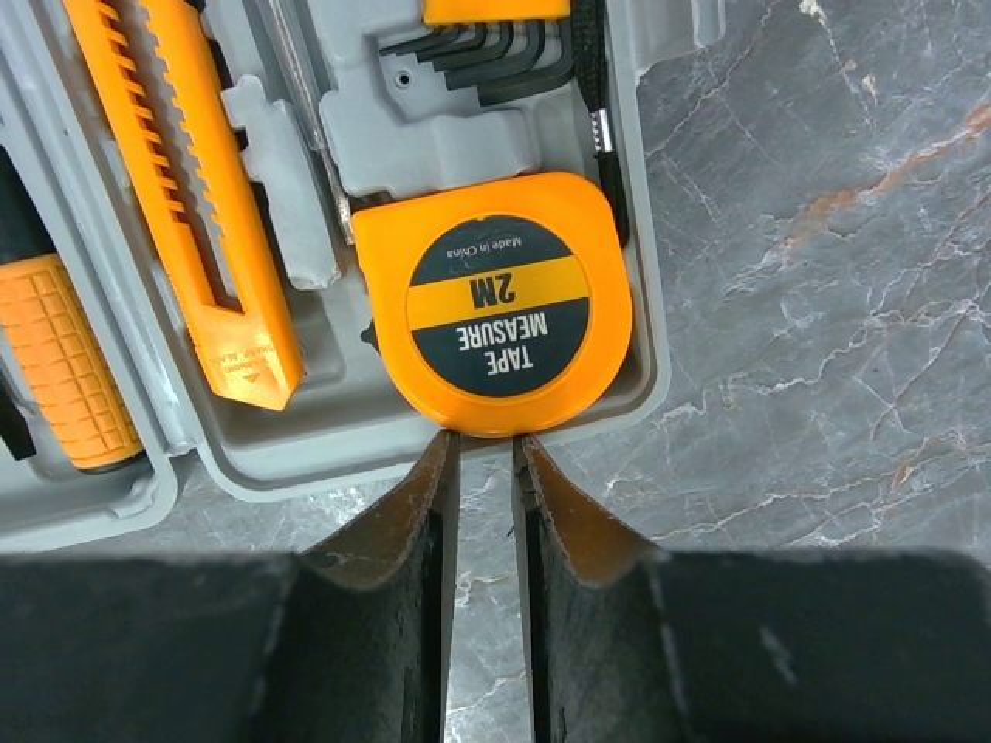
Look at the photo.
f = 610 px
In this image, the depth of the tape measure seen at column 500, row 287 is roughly 13 cm.
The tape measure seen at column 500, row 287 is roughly 6 cm across.
